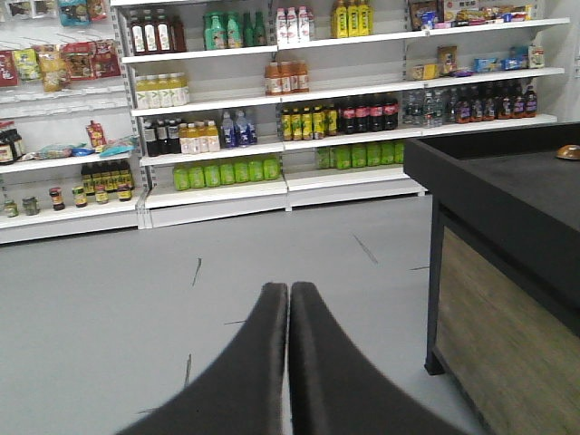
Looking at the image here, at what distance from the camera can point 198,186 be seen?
2.94m

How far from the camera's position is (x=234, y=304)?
188.0cm

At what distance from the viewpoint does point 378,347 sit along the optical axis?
1550 mm

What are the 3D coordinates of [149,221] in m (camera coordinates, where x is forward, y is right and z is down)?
(2.785, -0.846, 0.104)

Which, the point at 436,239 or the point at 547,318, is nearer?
the point at 547,318

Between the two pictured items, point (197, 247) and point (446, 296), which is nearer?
point (446, 296)

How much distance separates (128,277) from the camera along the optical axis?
2195 mm

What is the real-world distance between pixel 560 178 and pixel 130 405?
1.34 meters

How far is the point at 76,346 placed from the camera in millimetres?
1700

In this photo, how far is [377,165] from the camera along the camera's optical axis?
10.175ft

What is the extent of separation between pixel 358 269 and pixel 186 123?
4.677ft

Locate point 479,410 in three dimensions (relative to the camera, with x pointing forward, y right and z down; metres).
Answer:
(1.107, 0.472, 0.505)

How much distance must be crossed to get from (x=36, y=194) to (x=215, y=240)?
1.37 meters

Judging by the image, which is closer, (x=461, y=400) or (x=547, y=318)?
(x=547, y=318)

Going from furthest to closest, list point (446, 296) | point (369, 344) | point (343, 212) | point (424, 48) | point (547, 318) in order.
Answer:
1. point (424, 48)
2. point (343, 212)
3. point (369, 344)
4. point (446, 296)
5. point (547, 318)

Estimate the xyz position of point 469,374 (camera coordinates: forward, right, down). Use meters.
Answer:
(1.148, 0.465, 0.432)

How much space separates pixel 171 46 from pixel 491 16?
1968 mm

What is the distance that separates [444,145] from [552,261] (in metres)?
0.60

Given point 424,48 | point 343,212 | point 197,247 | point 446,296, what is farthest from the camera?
point 424,48

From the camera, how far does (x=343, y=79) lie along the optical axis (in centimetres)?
302.7

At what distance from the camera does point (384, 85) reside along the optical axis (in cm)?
285.7

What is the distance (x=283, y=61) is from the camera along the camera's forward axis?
292.9 cm

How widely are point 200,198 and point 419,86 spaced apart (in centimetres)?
152.2
